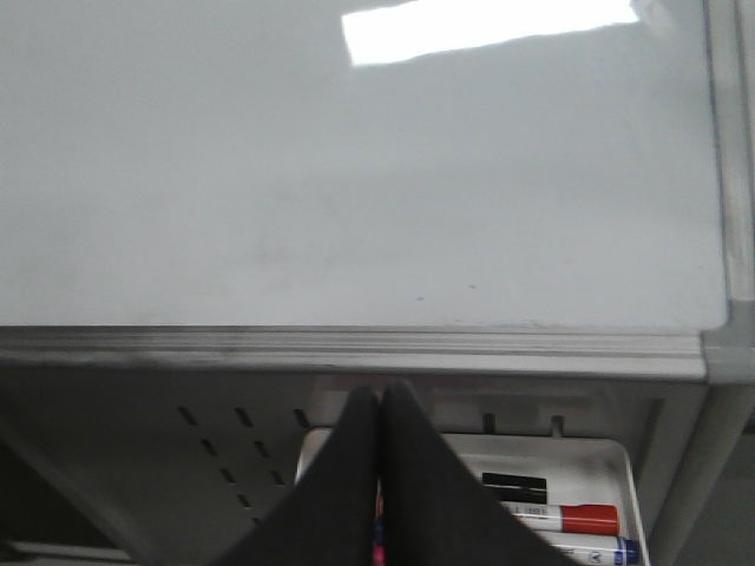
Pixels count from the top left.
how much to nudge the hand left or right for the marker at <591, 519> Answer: 5 inches to the right
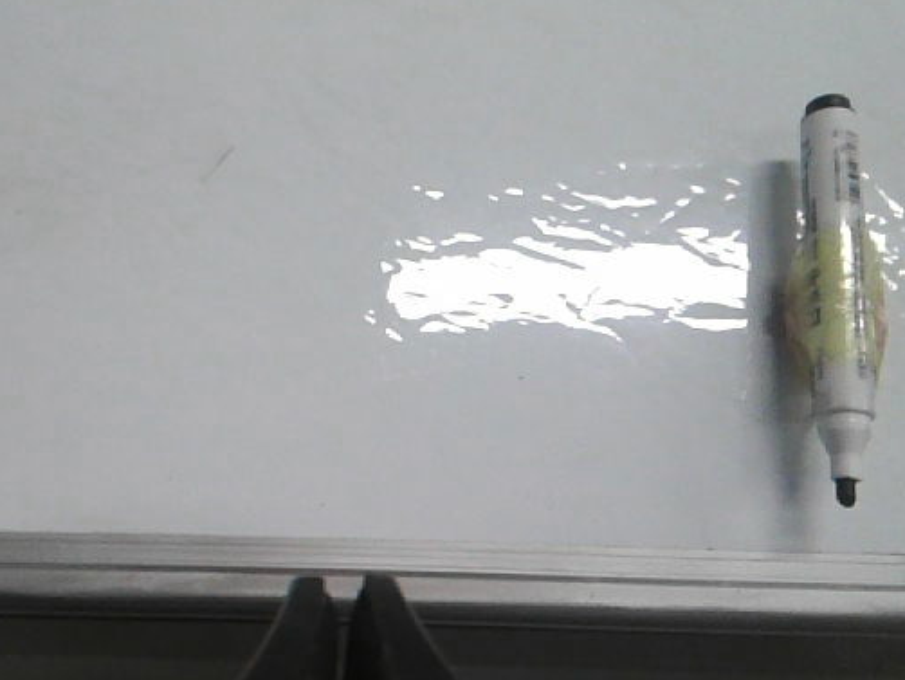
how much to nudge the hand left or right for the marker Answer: 6 inches to the right
